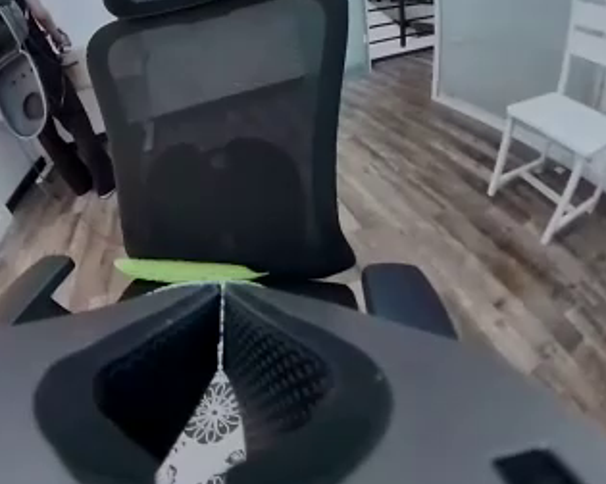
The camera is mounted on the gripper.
(1) Now find how far the surface at column 133, row 206 is from the cushion at pixel column 177, row 271.
Solution: 16.9 cm
(2) The surface at column 24, row 118 to the surface at column 393, row 81, how far?
Solution: 277.9 cm
(3) Tell me if the cushion at pixel column 177, row 271 is farther away than the surface at column 24, row 118.
Solution: no
(4) At what distance from the camera does the surface at column 149, row 43 appear?
Solution: 38.7 cm
